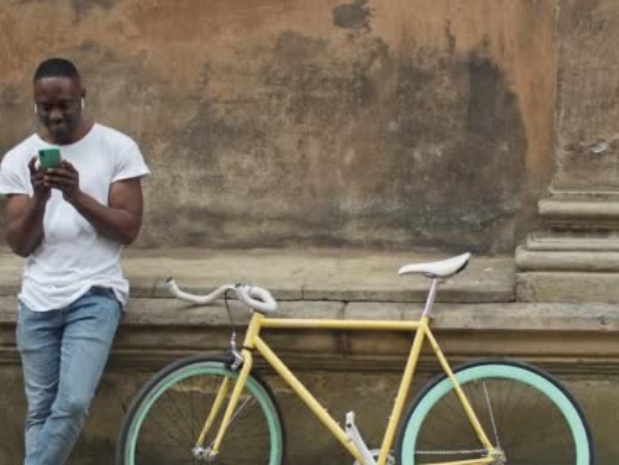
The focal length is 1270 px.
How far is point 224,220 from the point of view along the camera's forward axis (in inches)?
222

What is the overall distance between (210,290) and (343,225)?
69 cm

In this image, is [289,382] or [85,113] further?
[85,113]

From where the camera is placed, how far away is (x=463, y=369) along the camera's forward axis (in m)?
4.70

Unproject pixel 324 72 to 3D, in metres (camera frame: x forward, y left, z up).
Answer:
(5.52, -0.07, 0.69)

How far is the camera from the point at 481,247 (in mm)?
5530

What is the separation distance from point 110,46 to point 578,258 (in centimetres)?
221

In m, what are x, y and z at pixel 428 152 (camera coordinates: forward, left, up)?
(5.50, -0.51, 0.34)

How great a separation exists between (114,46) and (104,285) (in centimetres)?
137

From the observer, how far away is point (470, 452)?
4.80 meters

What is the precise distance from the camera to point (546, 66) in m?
5.32

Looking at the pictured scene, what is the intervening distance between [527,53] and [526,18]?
0.15 m

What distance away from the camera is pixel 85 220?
463 centimetres

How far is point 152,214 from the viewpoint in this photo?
5652 millimetres

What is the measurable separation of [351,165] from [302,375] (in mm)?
963

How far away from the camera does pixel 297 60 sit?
5530mm

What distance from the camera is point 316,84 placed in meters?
5.53

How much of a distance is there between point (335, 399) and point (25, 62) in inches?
79.9

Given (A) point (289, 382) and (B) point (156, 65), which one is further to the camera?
(B) point (156, 65)

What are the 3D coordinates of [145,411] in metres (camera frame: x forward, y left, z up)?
(4.73, 0.61, -0.67)
